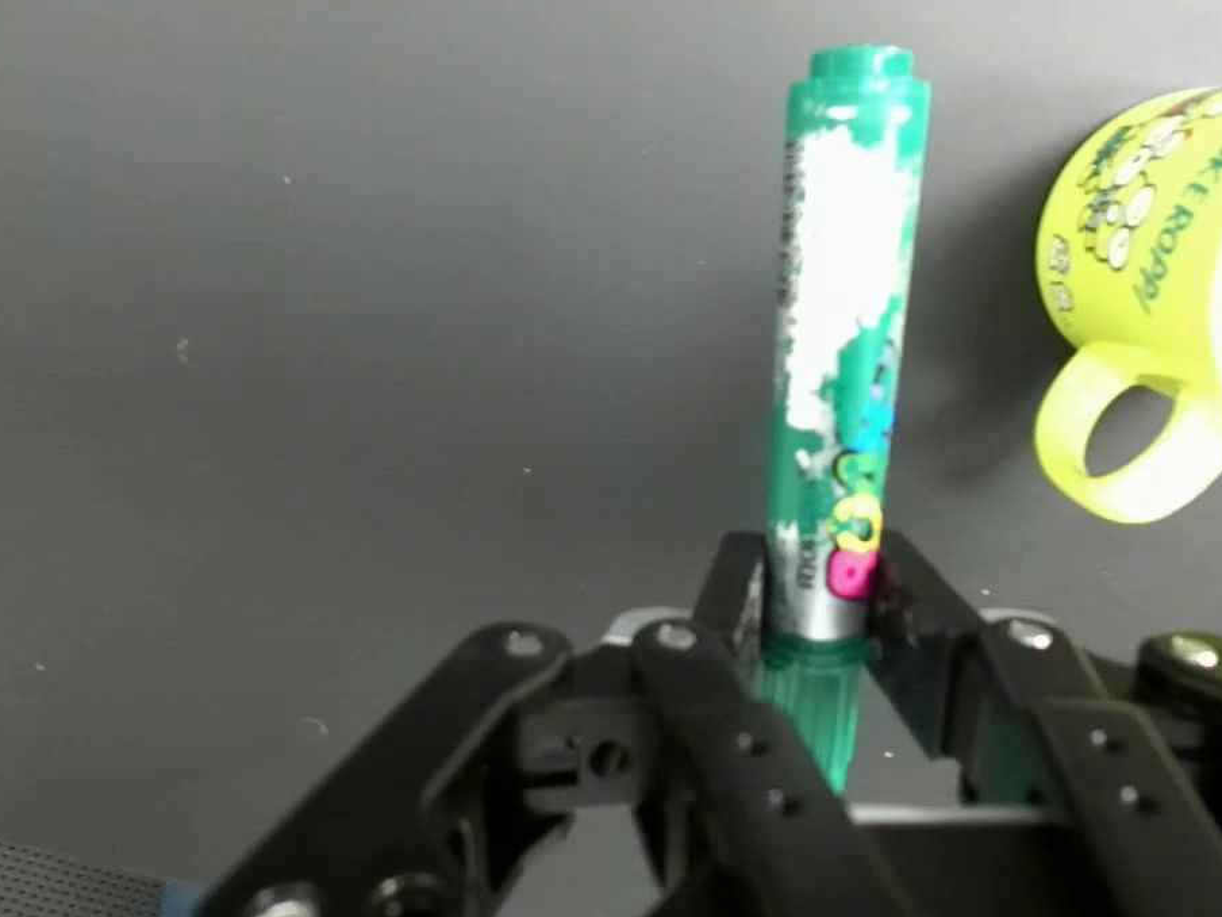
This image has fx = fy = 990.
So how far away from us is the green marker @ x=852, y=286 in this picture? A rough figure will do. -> 14 cm
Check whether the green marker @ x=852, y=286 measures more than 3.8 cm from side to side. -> no
